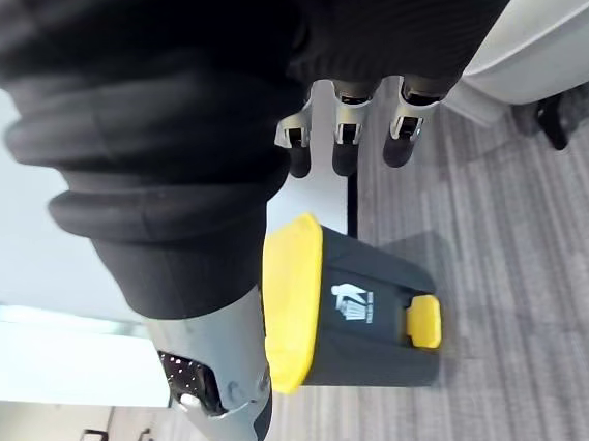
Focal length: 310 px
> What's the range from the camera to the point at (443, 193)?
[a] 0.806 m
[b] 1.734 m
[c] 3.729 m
a
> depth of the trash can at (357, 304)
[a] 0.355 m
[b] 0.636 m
b
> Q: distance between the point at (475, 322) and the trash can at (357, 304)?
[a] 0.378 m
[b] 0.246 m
b
